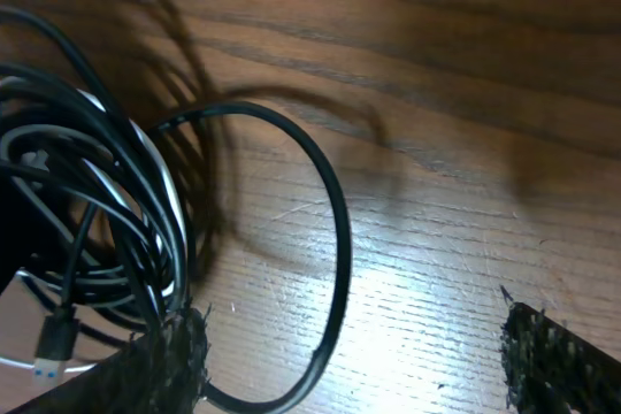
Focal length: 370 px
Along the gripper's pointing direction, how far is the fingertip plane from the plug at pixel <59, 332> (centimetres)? Around 5.4 cm.
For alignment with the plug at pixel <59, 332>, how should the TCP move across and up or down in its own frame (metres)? Left 0.129 m, down 0.049 m.
